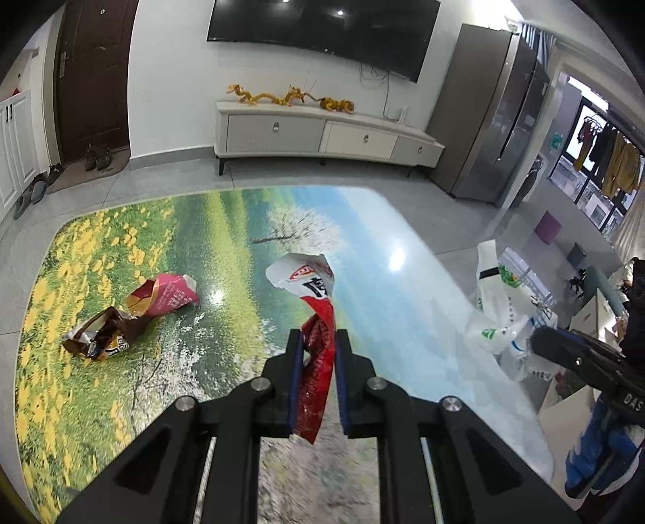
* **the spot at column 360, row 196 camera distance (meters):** 0.42
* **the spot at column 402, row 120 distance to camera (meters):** 1.76
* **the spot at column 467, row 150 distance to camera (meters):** 1.63
